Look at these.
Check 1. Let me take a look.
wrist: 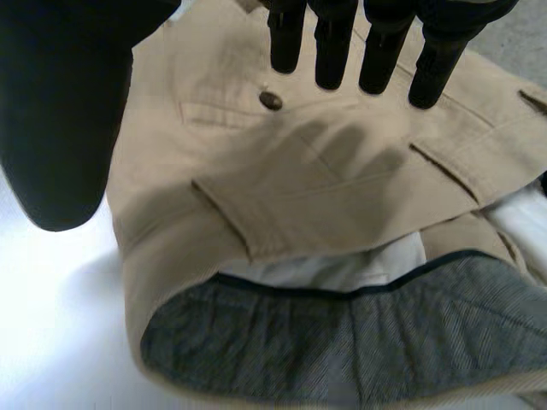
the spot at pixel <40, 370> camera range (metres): 0.210
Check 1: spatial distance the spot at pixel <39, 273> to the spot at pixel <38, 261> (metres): 0.010
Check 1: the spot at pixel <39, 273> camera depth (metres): 0.241
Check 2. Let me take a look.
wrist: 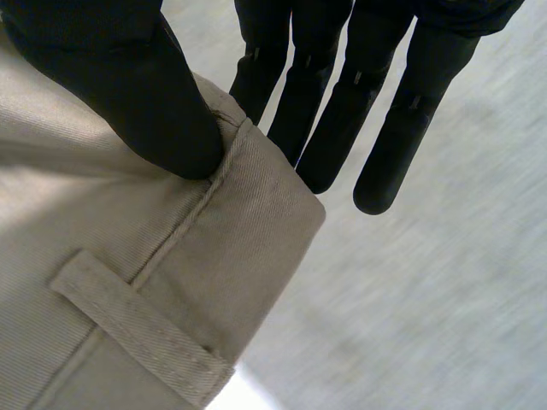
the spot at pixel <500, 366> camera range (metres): 0.466
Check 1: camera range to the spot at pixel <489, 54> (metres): 0.612
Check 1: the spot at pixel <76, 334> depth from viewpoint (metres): 0.225
